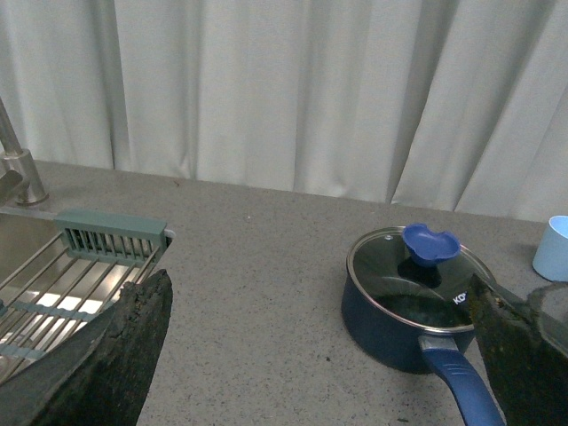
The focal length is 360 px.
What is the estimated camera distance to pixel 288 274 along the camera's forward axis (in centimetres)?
52.0

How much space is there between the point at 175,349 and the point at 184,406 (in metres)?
0.070

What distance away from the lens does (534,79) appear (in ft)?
1.760

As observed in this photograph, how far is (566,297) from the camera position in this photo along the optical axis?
521 millimetres

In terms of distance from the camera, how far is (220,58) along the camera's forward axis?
0.605 metres

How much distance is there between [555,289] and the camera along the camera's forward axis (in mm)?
530

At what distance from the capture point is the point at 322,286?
19.86 inches

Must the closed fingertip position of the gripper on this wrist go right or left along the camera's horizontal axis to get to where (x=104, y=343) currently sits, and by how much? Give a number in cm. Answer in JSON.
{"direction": "left", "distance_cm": 4.6}

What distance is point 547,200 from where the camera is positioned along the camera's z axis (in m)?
0.666

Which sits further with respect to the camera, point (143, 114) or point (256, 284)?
point (143, 114)

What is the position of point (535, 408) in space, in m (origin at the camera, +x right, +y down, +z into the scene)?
(0.054, 0.040, 0.075)

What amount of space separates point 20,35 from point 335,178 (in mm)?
628

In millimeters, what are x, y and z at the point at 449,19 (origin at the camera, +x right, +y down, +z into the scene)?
(250, -300, 529)

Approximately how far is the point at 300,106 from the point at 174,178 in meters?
0.305

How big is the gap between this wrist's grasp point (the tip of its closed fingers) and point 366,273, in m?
0.321

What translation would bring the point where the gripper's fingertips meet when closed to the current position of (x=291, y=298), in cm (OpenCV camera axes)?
(0.1, 9.0, 37.8)

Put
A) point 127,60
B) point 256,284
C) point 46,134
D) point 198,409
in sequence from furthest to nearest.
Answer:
1. point 46,134
2. point 127,60
3. point 256,284
4. point 198,409

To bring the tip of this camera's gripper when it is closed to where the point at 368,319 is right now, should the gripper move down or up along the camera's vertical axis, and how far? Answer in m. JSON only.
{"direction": "down", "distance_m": 0.091}

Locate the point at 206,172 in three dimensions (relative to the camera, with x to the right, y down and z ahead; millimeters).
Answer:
(-160, -96, 737)

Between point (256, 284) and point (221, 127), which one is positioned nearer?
point (256, 284)

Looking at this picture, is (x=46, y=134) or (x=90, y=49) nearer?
(x=90, y=49)

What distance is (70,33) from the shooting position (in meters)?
0.608

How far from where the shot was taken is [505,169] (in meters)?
0.629

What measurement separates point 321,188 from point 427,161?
0.205m

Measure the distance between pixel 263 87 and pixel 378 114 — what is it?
0.205m

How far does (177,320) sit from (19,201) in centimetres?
43.1

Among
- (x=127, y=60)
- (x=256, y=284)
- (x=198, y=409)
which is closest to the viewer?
(x=198, y=409)
